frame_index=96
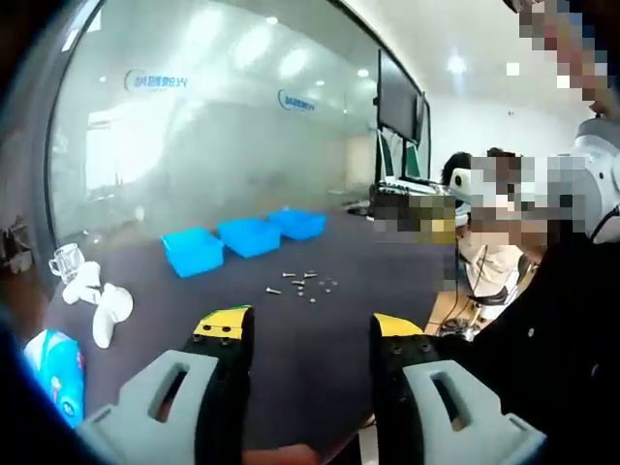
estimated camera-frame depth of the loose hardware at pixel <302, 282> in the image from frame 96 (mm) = 375
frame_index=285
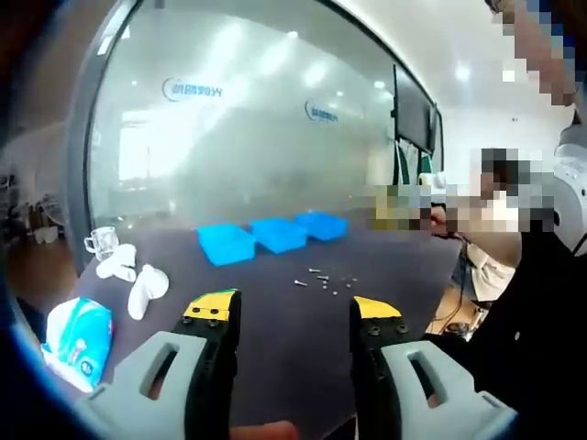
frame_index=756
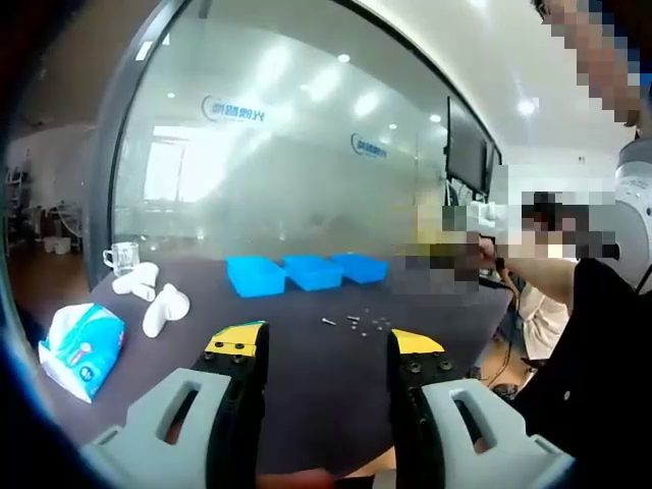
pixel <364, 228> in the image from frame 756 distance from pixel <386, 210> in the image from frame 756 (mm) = 183
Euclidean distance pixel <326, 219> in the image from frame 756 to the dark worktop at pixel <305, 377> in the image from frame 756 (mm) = 730
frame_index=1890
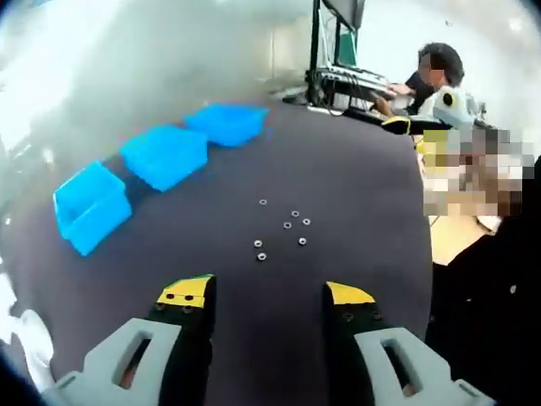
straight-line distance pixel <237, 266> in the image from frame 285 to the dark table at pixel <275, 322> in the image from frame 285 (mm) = 200
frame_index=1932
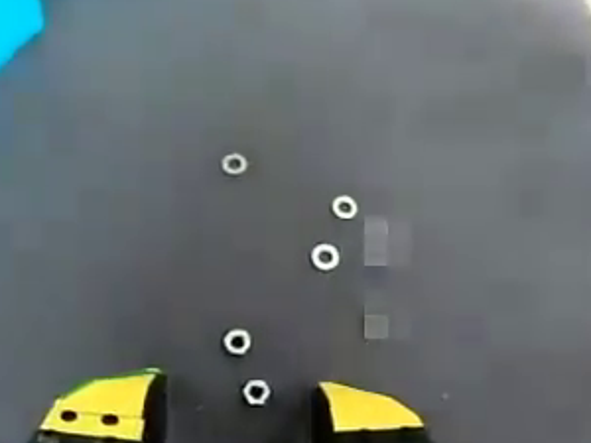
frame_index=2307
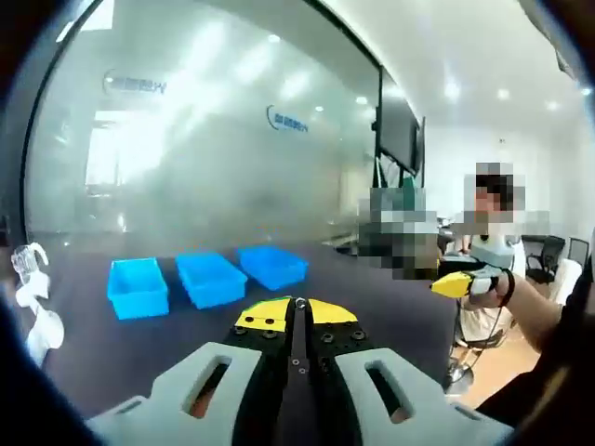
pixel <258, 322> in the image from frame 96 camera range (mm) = 263
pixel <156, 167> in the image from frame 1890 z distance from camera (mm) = 255
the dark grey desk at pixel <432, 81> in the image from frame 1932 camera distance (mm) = 215
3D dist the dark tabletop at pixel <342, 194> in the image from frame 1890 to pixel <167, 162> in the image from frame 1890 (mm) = 269
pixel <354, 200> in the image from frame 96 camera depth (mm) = 1412
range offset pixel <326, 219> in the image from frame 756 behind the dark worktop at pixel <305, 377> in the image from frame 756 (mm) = 686
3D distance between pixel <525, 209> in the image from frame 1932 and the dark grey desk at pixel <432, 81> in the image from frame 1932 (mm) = 86
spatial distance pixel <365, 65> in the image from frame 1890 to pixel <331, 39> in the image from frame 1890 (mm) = 1867
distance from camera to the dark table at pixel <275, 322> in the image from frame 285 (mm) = 255
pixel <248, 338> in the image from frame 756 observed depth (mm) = 87
